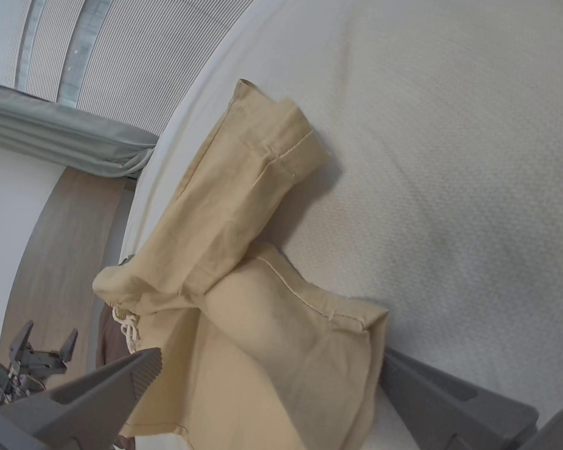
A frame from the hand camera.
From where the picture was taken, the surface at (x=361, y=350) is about 7cm away.
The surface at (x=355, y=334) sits 8cm from the camera.
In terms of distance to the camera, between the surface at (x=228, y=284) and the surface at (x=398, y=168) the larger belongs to the surface at (x=228, y=284).
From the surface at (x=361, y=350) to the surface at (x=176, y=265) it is 11cm.
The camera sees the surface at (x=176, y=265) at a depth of 12cm.
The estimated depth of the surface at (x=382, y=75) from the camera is 11cm.
